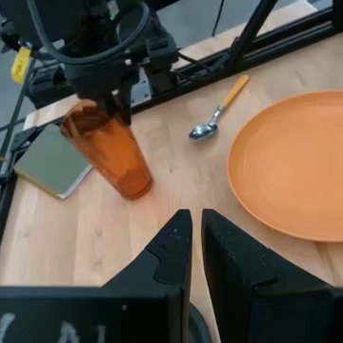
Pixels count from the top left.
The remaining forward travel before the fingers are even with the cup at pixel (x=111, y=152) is 30.8 cm.
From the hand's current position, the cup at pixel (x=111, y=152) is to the left.
